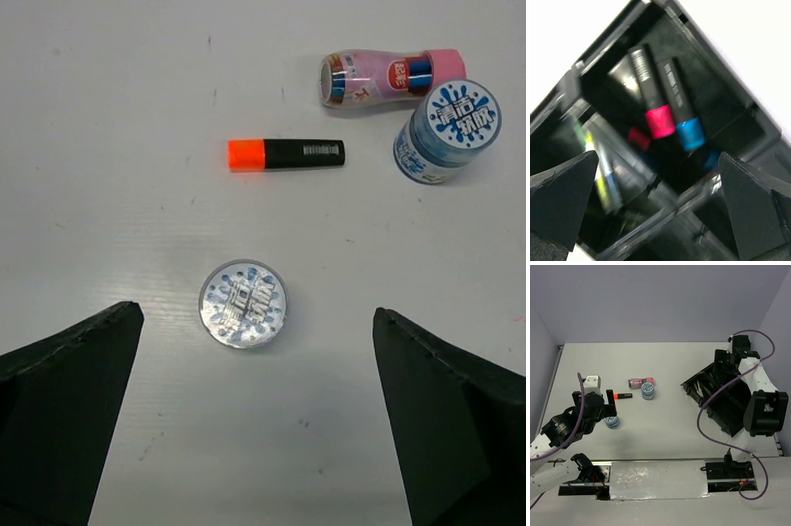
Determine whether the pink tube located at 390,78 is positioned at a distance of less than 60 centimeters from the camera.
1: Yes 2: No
1
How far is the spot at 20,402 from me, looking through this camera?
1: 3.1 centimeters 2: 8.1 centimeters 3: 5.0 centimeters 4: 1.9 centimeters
2
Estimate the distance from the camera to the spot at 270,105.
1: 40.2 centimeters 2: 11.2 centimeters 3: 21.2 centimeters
1
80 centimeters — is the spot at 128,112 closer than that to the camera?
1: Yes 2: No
1
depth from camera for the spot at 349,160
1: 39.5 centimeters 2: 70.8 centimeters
1
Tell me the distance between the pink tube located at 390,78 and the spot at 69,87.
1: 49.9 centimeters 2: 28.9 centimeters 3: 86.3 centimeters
2
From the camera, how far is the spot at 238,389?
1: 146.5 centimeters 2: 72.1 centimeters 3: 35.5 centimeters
3
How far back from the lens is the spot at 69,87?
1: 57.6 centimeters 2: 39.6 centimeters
2
